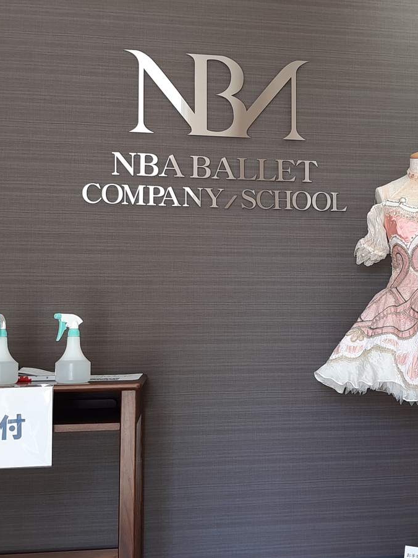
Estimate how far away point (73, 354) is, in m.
1.669
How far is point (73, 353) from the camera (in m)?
1.669
